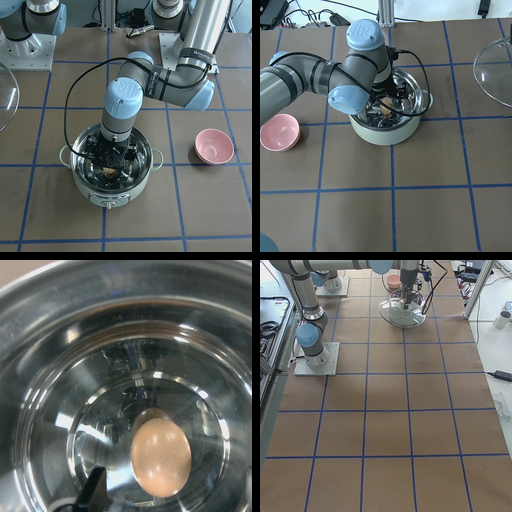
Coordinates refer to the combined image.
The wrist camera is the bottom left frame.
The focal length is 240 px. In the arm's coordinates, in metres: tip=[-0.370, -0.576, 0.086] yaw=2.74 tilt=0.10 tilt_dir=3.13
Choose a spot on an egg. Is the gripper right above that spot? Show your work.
Egg: pixel (160, 456)
Going straight down, the gripper lands at: (174, 473)
Gap right in the picture ≈ -0.010 m
Gap up in the picture ≈ 0.012 m
Picture right, in the arm's axes = (cos(yaw), sin(yaw)) = (cos(2.74), sin(2.74)) = (-0.920, 0.391)
Picture up, in the arm's axes = (-sin(yaw), cos(yaw)) = (-0.391, -0.920)
Move = gap right × picture right + gap up × picture up = -0.010 × (-0.920, 0.391) + 0.012 × (-0.391, -0.920) = (0.005, -0.015) m
New position = tip + move = (-0.370, -0.576) + (0.005, -0.015) = (-0.365, -0.591) m
Length of the move = √(0.005² + (-0.015)²) = 0.016 m
Lined up (within 0.02 m)? 0.016 < 0.02, so yes
